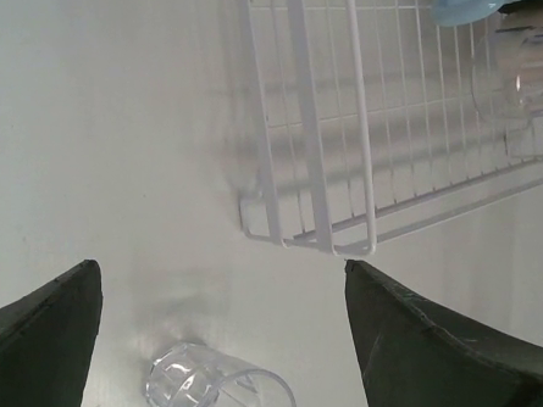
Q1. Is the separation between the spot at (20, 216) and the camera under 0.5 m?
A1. Yes.

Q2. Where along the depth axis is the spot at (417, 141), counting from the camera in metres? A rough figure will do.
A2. 0.50 m.

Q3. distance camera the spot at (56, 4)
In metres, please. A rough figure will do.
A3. 0.30 m.

